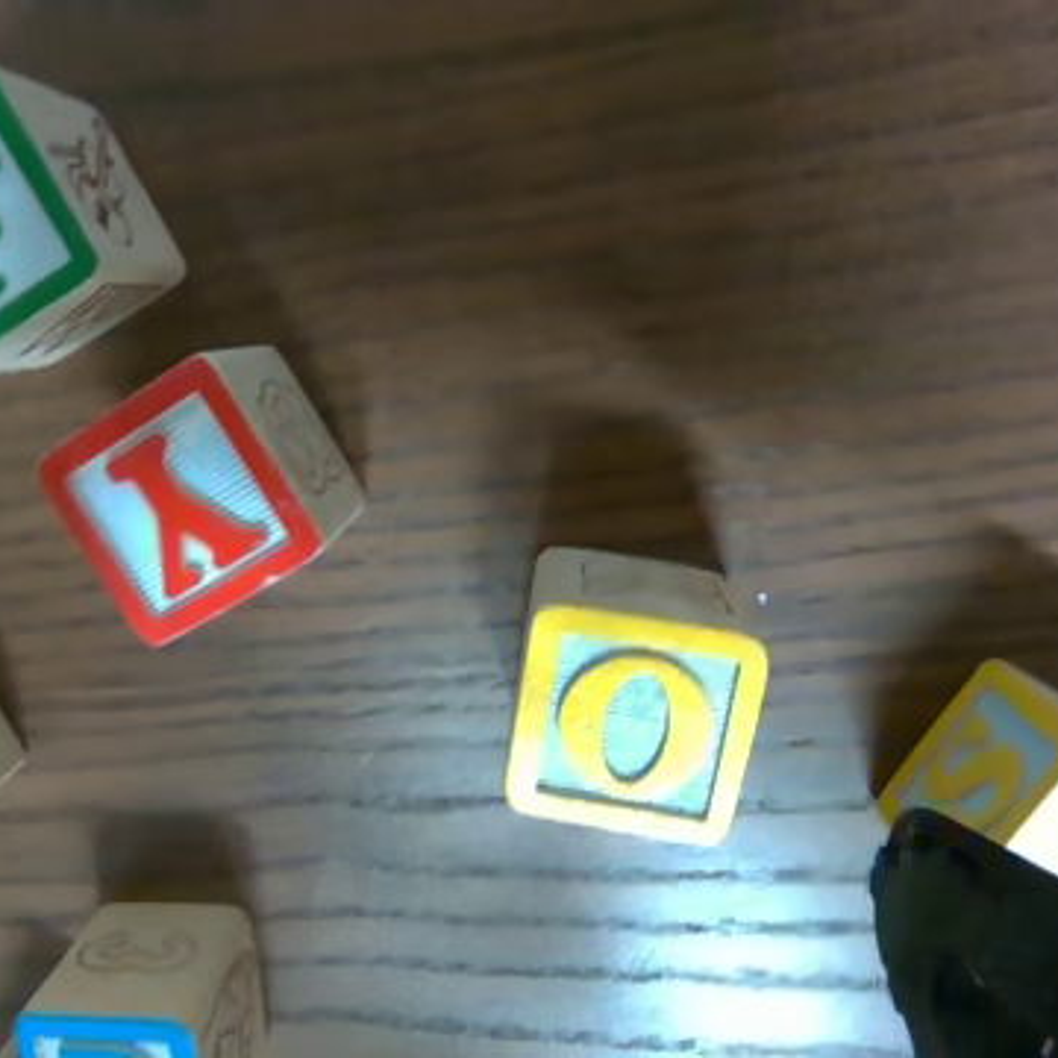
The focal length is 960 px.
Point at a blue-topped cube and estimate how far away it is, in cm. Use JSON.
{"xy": [139, 985], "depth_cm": 15.3}
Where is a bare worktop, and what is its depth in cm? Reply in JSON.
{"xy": [839, 268], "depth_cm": 13.5}
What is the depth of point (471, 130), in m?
0.139
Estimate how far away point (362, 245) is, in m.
0.145
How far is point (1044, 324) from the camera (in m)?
0.133
